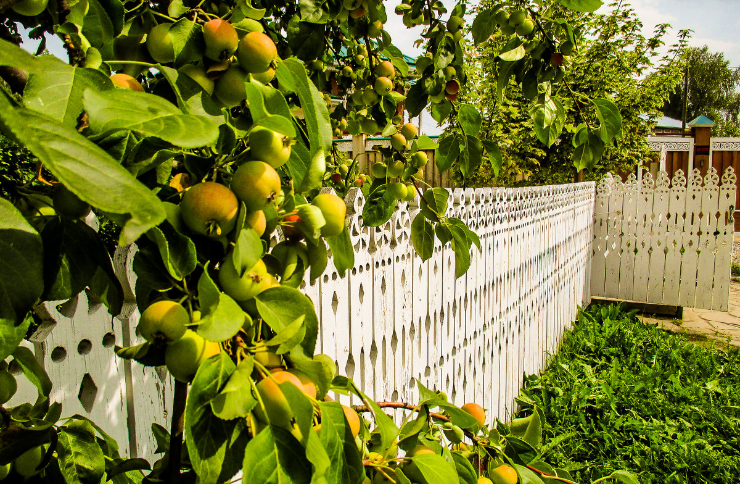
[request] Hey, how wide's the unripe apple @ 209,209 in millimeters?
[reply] 42 mm
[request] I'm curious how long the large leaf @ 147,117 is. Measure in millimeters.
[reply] 90 mm
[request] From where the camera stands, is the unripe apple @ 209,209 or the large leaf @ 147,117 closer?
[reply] the large leaf
